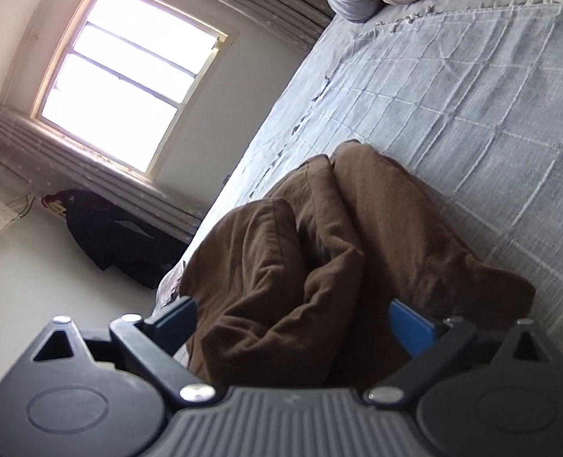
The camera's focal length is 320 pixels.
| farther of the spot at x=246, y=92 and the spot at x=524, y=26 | The spot at x=246, y=92. |
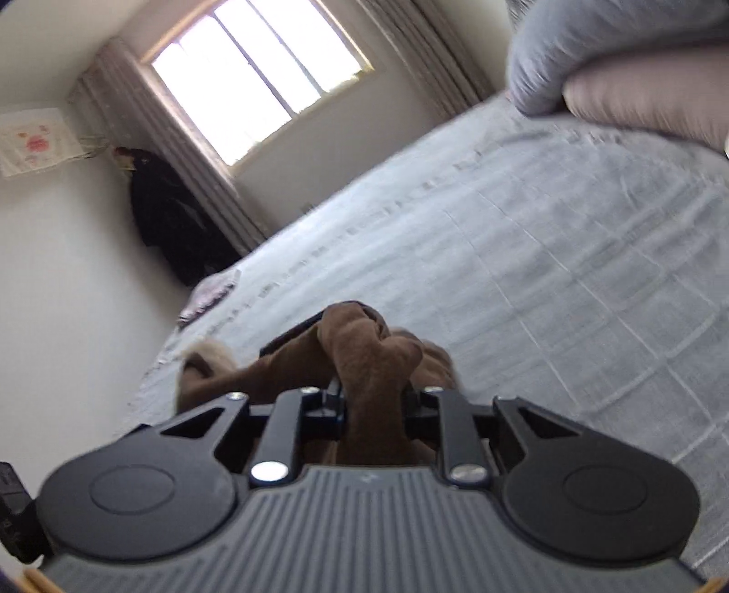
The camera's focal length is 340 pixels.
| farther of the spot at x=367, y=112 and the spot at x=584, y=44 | The spot at x=367, y=112. |
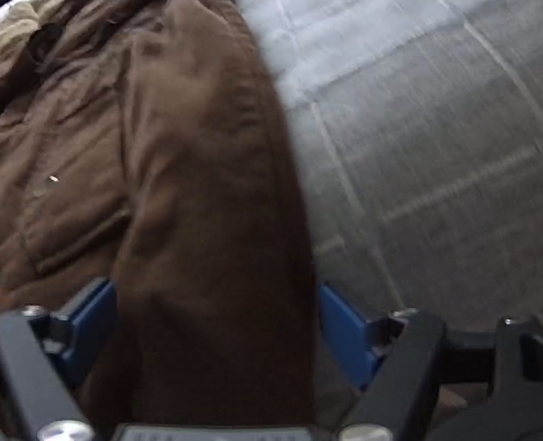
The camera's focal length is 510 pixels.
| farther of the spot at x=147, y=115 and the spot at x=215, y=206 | The spot at x=147, y=115. |
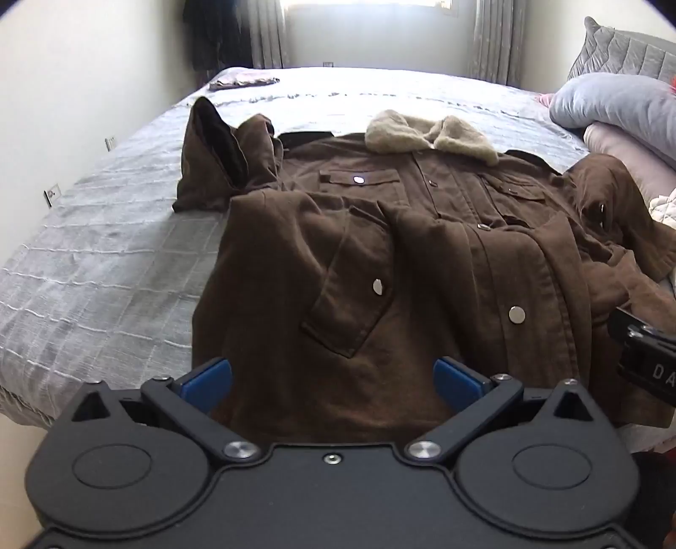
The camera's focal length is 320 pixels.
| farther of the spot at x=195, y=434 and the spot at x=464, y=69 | The spot at x=464, y=69. |
